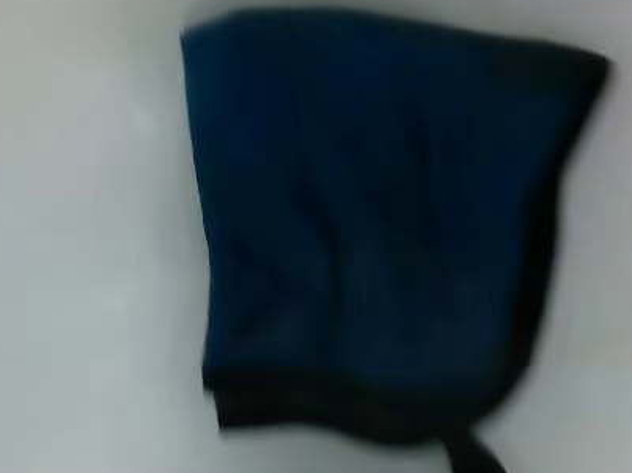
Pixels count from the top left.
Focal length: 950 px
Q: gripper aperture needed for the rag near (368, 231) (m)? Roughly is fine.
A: ~0.11 meters.
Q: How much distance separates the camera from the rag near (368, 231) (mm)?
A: ~269 millimeters.
